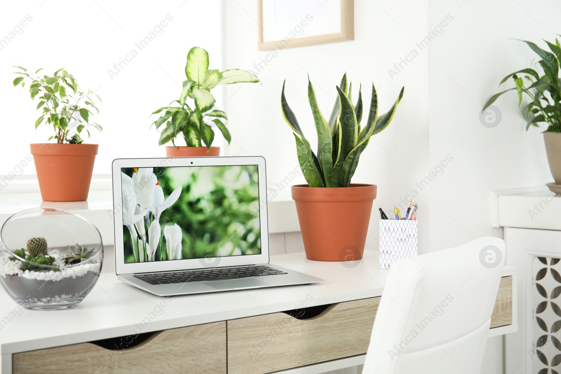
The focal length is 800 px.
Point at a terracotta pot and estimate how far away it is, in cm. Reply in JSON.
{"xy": [334, 219], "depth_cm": 173.5}
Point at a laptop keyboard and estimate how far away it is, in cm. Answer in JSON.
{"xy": [208, 274], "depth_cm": 155.2}
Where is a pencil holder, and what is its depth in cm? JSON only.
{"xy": [397, 240], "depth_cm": 167.5}
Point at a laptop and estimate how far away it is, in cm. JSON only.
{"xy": [195, 225], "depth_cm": 159.8}
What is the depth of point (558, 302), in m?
1.90
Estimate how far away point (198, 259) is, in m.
1.59
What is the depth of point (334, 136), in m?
1.76
